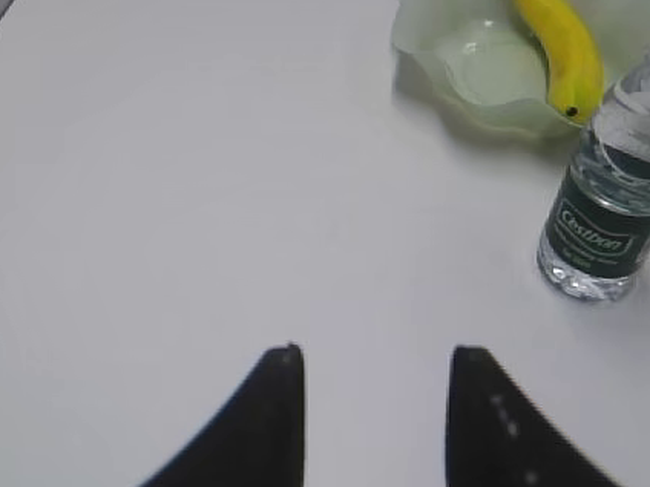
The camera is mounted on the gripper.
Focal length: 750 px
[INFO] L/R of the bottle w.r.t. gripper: right
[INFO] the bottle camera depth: 14.3 inches
